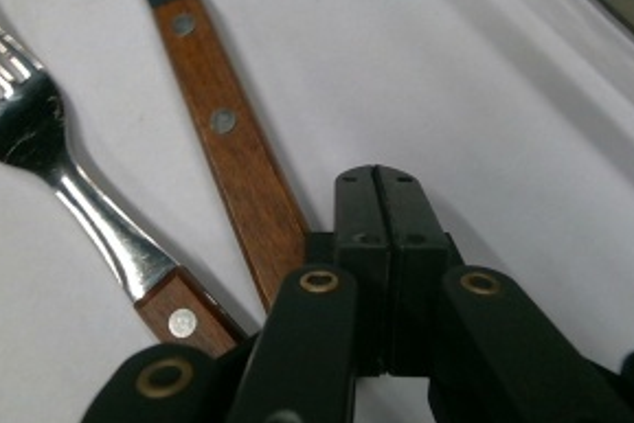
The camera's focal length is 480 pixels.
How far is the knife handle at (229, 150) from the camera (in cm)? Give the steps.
True span ≈ 1.4 cm
Edges: (206, 159), (263, 137)
Span in the image = √((263 − 206)² + (159 − 137)²) = 61 px
Distance = focal length × true span / span in the image = 480 × 1.4 / 61 = 11.0 cm
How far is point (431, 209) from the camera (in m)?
0.082
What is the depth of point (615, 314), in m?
0.105
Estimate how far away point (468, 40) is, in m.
0.123
